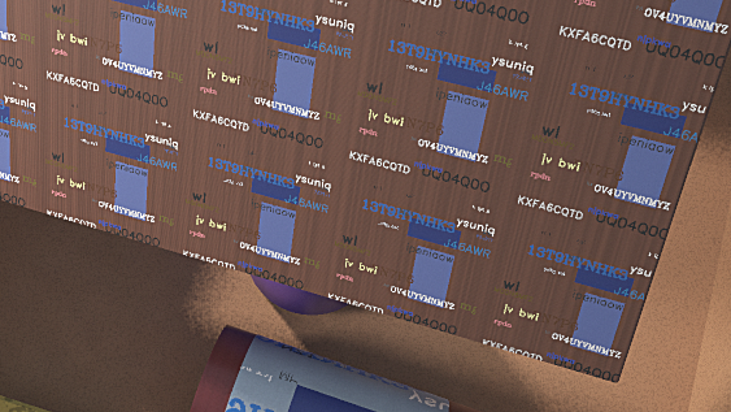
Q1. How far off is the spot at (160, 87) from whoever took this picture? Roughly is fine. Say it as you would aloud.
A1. three hundred ninety-four millimetres

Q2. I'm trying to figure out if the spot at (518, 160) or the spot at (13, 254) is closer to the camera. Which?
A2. the spot at (518, 160)

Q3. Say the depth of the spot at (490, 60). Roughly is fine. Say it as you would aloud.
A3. three hundred fifty-two millimetres

